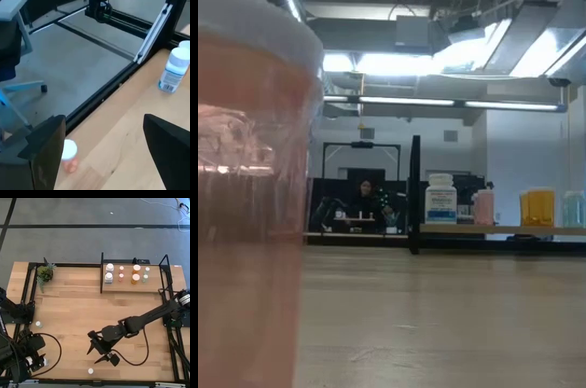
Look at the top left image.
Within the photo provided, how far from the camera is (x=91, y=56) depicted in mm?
1785

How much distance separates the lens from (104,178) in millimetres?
257

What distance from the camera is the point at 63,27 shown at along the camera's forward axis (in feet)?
7.21

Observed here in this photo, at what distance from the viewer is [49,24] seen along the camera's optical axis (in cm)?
223.9

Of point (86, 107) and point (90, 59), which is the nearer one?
point (86, 107)

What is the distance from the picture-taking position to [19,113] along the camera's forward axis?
120.6 cm

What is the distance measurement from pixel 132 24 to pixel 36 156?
54.6 centimetres

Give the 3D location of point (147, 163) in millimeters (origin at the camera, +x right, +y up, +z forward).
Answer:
(82, -106, 273)

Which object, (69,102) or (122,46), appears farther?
(122,46)

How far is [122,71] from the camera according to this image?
40.8 centimetres

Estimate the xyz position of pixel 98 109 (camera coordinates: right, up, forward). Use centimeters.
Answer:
(0.6, -2.9, 34.1)

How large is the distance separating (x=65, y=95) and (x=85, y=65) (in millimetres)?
415

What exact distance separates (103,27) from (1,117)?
5.294ft

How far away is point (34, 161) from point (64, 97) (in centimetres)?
137.5

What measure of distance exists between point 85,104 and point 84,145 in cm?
8.2

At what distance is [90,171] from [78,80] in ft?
4.30

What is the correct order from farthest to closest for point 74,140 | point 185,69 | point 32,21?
point 32,21 > point 185,69 > point 74,140

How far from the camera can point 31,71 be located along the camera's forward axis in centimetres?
160.6

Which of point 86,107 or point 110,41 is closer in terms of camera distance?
point 86,107

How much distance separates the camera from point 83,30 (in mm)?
2139

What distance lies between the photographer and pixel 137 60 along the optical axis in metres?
0.44

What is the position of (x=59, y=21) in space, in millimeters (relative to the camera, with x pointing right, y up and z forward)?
(-475, 985, 2297)

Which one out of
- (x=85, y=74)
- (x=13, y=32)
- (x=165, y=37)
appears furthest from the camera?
(x=85, y=74)
